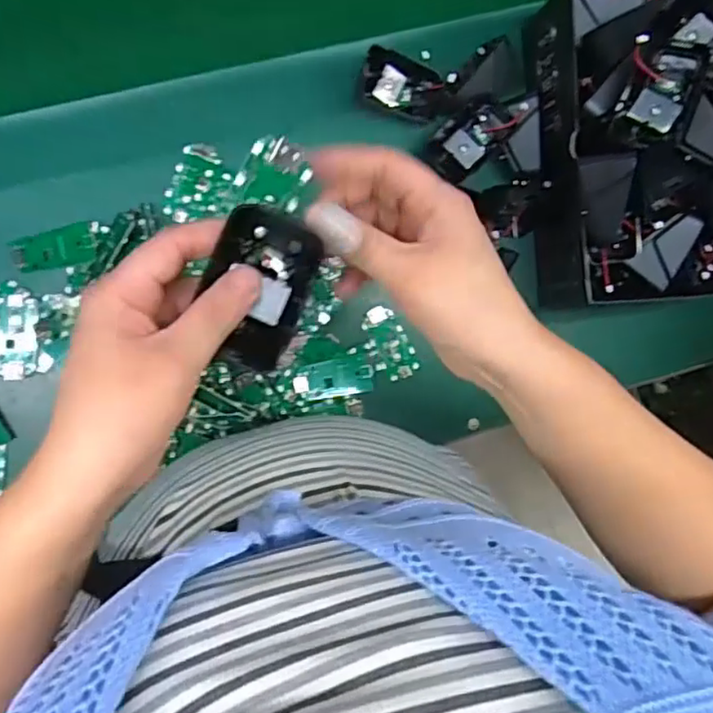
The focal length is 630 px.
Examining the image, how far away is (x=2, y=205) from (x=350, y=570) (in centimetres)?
51.0

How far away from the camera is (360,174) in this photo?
1.023 feet

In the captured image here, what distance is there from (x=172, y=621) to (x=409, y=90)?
443 millimetres

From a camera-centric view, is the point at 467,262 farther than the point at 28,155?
No

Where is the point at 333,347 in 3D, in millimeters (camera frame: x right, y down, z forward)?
(-20, -7, 529)

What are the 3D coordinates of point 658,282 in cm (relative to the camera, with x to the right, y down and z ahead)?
(23.5, -5.7, 48.5)

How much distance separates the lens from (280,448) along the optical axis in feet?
1.285

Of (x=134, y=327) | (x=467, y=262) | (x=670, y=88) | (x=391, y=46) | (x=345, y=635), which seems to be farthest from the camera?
(x=391, y=46)

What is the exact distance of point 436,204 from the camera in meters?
0.286

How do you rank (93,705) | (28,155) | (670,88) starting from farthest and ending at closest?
(28,155)
(670,88)
(93,705)

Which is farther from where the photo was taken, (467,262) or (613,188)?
(613,188)

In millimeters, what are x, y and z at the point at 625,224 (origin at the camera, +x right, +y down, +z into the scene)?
(204, -100, 476)

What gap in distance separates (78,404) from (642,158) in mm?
413

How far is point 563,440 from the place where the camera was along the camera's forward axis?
29.2 centimetres

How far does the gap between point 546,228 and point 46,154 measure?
18.06 inches

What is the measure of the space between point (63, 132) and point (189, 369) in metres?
0.441

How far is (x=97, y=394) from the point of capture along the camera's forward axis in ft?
0.778

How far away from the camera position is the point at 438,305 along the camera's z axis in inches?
11.12

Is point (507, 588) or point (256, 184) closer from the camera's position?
point (507, 588)

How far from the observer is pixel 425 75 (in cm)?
50.9

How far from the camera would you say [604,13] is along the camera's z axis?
473 millimetres

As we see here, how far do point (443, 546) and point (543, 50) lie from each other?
1.439 ft

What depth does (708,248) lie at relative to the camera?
1.612ft
